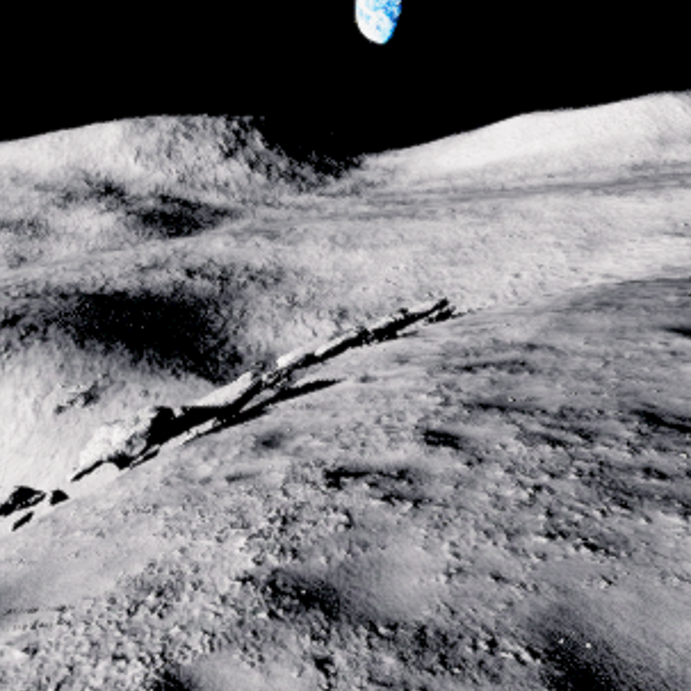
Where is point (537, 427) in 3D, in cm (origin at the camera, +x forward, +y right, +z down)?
(686, 175, 81)

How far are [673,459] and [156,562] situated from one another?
4.00 metres

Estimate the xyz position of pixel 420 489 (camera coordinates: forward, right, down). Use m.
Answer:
(5.62, 0.57, 1.14)

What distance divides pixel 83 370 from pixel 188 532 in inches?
2529

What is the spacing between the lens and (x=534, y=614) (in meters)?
3.71

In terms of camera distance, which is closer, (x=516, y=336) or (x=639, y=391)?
(x=639, y=391)

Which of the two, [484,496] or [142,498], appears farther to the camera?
[142,498]

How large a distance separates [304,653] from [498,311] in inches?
555

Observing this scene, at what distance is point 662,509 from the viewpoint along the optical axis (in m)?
4.85

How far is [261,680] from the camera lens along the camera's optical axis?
332 centimetres

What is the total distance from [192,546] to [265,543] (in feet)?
2.22

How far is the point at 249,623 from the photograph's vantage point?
3852mm

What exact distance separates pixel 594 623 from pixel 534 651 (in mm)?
393

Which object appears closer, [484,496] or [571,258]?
[484,496]

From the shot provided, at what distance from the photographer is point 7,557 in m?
6.12

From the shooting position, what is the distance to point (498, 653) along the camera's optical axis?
3396mm

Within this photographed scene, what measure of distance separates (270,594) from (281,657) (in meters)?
0.69

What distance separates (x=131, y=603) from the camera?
175 inches

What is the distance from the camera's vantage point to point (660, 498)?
503 cm

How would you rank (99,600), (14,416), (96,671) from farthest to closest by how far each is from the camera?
(14,416) > (99,600) > (96,671)

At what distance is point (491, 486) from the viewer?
552 centimetres

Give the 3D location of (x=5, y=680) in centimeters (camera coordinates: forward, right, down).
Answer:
(373, -192, 189)

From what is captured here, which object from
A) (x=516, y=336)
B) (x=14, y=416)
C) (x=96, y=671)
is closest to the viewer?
(x=96, y=671)
